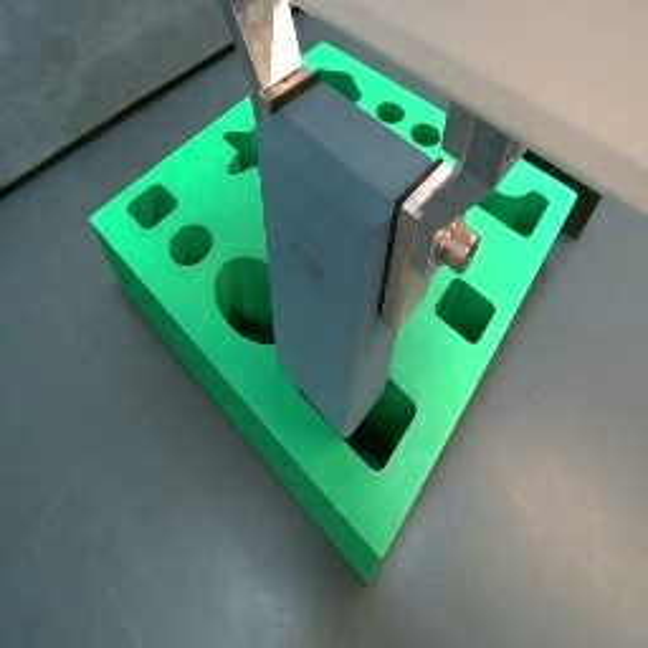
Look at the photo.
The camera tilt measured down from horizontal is 54°.
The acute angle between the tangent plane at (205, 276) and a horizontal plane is 1°.
